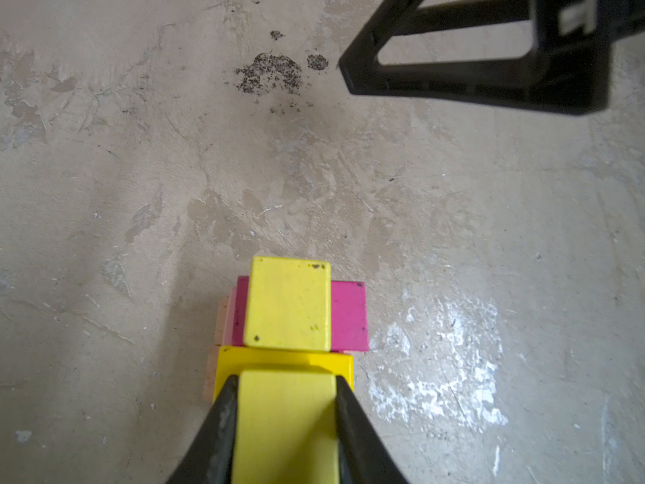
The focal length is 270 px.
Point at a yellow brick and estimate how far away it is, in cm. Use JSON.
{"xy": [288, 303], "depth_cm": 9.5}
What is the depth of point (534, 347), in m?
0.16
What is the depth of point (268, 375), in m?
0.08
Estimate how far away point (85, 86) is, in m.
0.23
